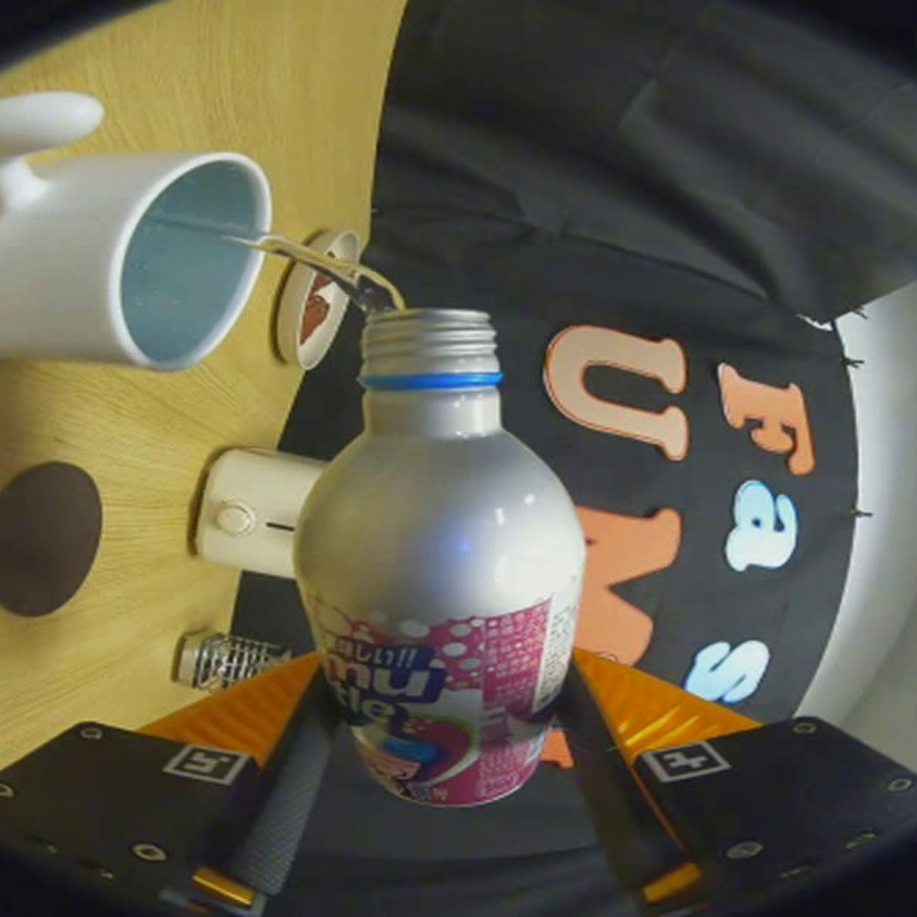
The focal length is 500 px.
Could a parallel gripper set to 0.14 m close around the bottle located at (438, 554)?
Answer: Yes.
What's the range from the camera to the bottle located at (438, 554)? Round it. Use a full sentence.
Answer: Measured from the camera, the bottle located at (438, 554) is 9 cm away.
